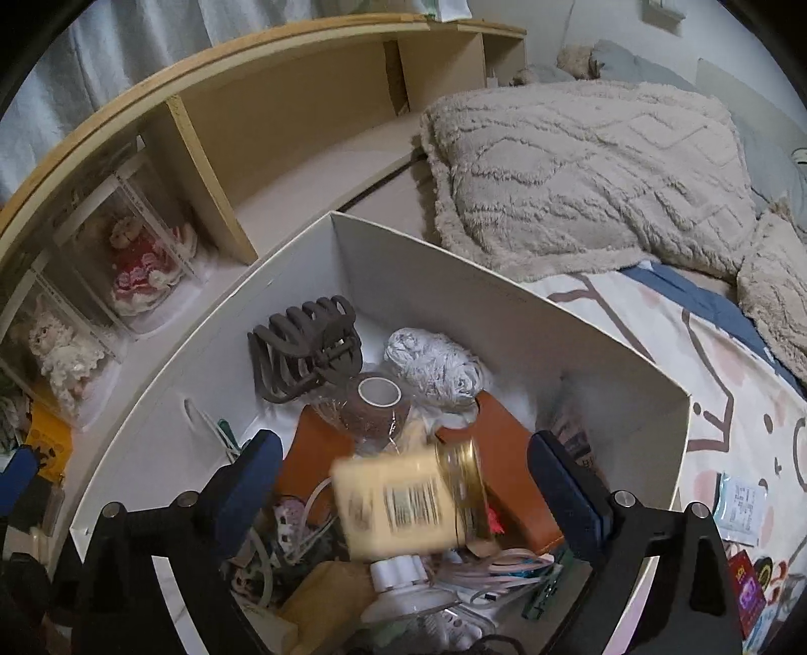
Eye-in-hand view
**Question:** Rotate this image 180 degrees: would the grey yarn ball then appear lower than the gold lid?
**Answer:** Yes

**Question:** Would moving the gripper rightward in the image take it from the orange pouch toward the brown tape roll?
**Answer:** No

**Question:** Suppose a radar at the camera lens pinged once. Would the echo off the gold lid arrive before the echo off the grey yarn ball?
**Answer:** Yes

